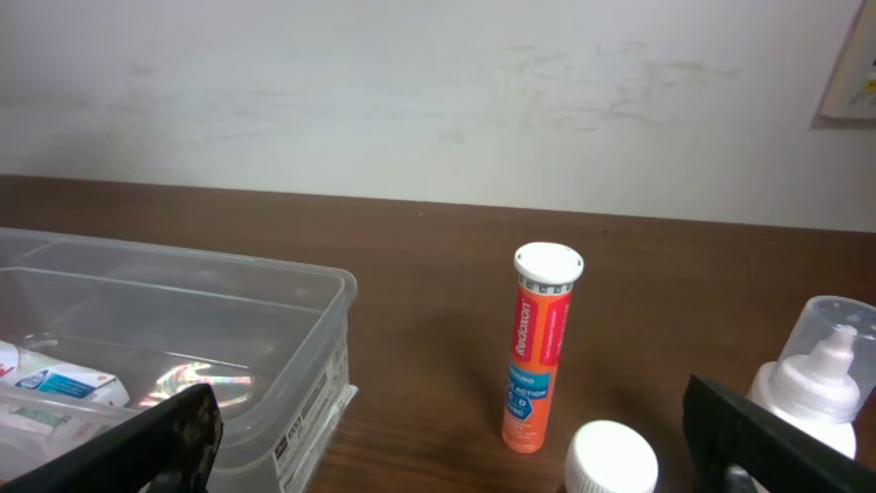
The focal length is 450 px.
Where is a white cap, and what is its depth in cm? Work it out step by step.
Pixel: (609, 459)
Endpoints: (567, 456), (654, 456)
Span in the image = 654 - 567 = 87 px
Real span ~ 2.9 cm
Depth = focal length * real span / span in the image = 450 * 2.9 / 87 = 15.0 cm
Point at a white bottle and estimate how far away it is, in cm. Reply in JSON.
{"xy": [813, 385], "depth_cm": 18.1}
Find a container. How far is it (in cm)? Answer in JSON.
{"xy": [549, 264], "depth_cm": 22.0}
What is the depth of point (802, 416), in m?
0.183
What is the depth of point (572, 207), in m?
0.594
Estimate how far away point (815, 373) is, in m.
0.182
